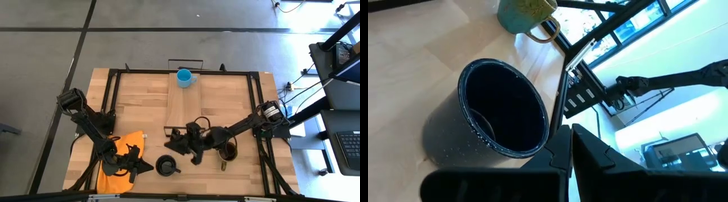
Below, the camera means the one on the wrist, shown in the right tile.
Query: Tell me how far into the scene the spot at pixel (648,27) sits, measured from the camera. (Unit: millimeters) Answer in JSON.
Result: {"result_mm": 2959}
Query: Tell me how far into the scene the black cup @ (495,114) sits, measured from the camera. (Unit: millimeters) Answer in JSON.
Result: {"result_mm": 232}
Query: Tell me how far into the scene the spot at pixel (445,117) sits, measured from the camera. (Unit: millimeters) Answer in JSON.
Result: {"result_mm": 150}
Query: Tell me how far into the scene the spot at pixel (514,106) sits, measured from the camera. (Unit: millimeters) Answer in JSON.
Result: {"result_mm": 220}
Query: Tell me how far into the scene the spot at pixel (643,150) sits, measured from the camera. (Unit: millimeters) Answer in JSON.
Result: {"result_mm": 2668}
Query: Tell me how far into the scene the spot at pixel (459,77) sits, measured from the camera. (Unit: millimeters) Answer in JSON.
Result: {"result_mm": 141}
